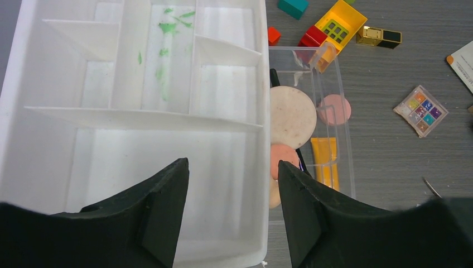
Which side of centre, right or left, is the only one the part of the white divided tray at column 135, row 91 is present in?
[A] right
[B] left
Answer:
[B] left
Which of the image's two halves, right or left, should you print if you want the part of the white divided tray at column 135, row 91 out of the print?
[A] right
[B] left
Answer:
[A] right
